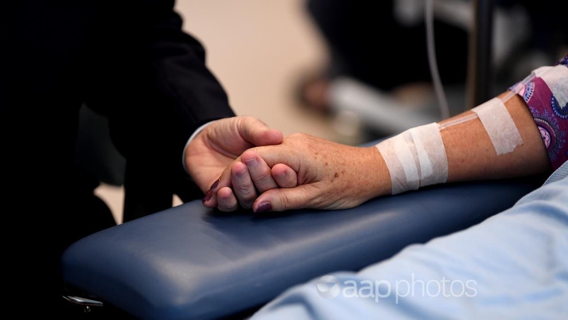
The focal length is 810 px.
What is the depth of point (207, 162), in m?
0.991
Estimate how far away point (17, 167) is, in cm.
103.9
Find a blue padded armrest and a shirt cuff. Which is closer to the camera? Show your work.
Blue padded armrest: at (263, 250), depth ≈ 79.0 cm
Shirt cuff: at (190, 141), depth ≈ 101.8 cm
Compare the depths: 79.0 < 101.8
Closer: blue padded armrest
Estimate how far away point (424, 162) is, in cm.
90.8
